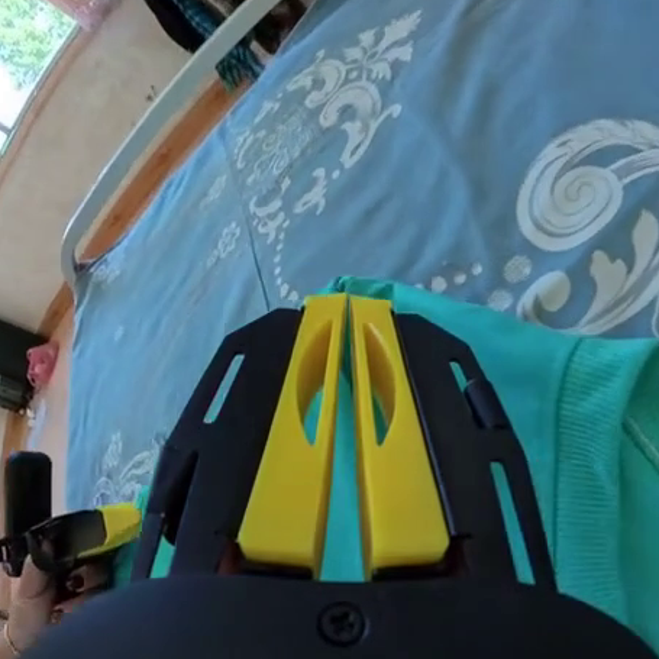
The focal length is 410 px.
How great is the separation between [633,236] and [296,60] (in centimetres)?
45.5

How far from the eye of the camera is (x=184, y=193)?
1.633 feet

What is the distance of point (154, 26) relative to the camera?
173.4 centimetres

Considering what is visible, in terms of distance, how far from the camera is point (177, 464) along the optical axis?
0.074 metres

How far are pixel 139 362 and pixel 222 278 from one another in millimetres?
142

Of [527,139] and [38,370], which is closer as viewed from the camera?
[527,139]

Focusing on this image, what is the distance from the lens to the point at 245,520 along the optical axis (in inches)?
2.53

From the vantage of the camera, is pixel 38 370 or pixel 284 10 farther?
pixel 38 370

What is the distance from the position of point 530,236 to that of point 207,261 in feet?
0.988

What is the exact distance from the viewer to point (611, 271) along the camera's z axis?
0.488ft

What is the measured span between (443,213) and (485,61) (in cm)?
13.2

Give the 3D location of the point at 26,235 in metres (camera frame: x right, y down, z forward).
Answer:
(-2.210, -0.659, 2.427)

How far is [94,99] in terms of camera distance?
193.8cm

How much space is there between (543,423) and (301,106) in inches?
14.95

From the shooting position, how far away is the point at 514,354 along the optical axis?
152 mm

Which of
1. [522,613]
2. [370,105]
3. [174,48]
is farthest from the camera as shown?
[174,48]

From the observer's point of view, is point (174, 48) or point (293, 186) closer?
point (293, 186)

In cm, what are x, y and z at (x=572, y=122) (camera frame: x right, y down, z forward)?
(13.4, -11.3, 18.1)

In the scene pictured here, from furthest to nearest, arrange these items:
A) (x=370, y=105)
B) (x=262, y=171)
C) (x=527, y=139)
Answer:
(x=262, y=171) → (x=370, y=105) → (x=527, y=139)

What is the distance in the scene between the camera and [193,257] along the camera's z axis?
0.410 m

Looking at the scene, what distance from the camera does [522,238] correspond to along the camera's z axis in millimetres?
184

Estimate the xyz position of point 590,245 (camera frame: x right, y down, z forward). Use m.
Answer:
(0.119, -0.038, 0.159)

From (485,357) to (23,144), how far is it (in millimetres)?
2957
